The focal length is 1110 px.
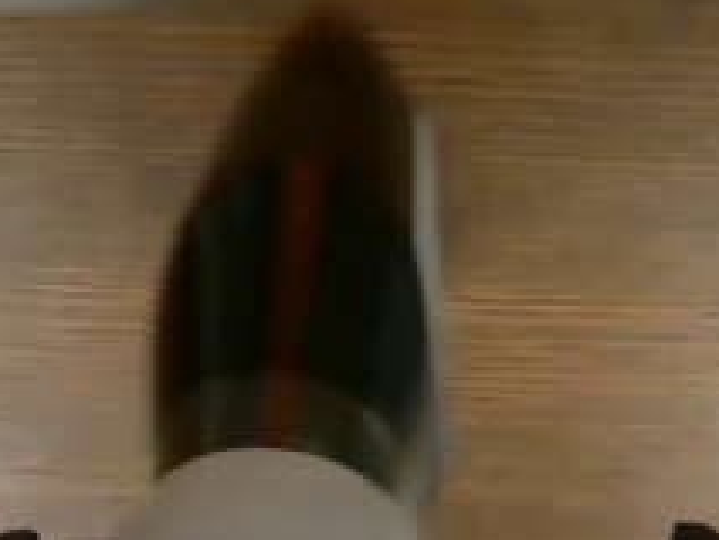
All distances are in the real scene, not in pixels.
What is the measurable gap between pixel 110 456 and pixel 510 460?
0.255ft

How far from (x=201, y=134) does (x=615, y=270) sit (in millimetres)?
75

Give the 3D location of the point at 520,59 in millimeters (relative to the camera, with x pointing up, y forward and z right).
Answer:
(34, 177, 26)

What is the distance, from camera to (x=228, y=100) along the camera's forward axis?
0.18m

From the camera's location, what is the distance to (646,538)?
0.22 m

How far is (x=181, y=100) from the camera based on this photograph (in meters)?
0.18

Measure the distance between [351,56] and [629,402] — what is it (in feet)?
0.27

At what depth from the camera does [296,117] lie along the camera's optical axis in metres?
0.17

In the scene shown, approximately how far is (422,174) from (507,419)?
0.172 feet

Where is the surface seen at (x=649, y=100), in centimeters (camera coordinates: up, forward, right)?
(2.8, 17.9, 4.7)

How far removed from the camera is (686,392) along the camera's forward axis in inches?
8.04

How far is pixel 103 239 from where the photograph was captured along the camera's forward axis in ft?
0.64

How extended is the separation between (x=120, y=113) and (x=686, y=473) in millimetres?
125

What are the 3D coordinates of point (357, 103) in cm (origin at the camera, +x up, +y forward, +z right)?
(2.7, 17.6, 0.0)

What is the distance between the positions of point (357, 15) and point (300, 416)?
0.09m

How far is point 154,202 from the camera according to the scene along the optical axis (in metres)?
0.19

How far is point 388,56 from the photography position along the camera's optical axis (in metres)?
0.18

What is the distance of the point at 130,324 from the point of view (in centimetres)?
20.4
